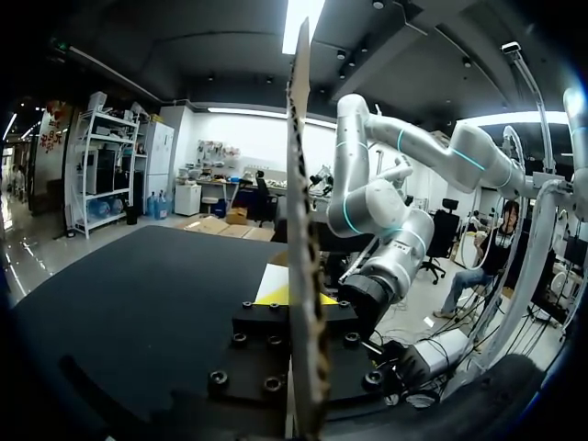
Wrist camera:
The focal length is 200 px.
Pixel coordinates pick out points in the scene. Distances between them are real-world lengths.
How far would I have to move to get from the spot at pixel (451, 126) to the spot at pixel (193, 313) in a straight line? approx. 545.1 centimetres
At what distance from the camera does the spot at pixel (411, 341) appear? approx. 108.1 centimetres
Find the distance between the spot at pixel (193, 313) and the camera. approx. 27.8 centimetres
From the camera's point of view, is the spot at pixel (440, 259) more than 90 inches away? yes
